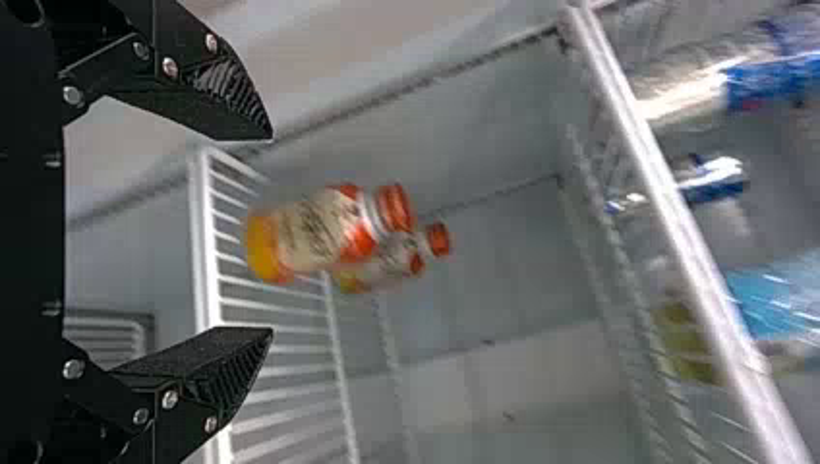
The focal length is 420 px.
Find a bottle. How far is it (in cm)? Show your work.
Location: (320, 232)
Edge pixels: (249, 251), (408, 206)
Span in pixels = √((408 - 249)² + (251 - 206)²) = 165 px
Physical span ≈ 12.7 cm
Distance from the camera = focal length · physical span / span in pixels = 420 · 12.7 / 165 = 32.3 cm
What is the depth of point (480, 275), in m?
0.572
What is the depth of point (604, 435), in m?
0.487
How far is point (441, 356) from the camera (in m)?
0.565
